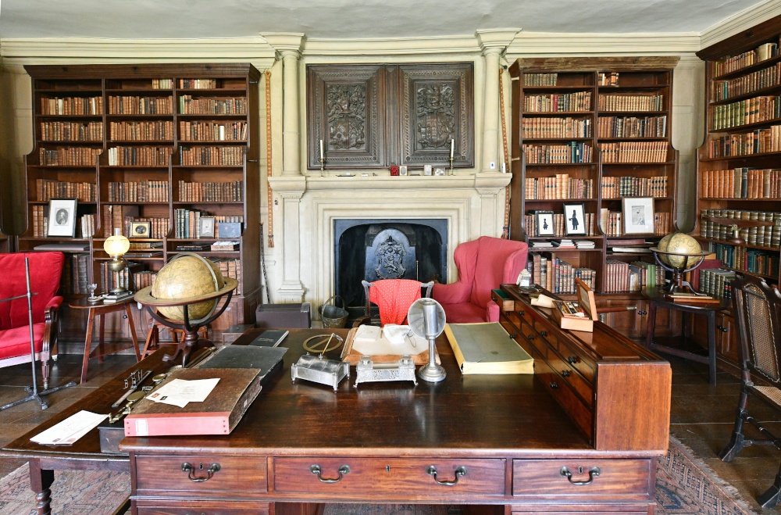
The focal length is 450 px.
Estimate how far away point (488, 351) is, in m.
1.89
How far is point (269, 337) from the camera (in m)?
2.15
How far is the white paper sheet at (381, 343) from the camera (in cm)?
194.3
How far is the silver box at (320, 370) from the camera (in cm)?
166.3
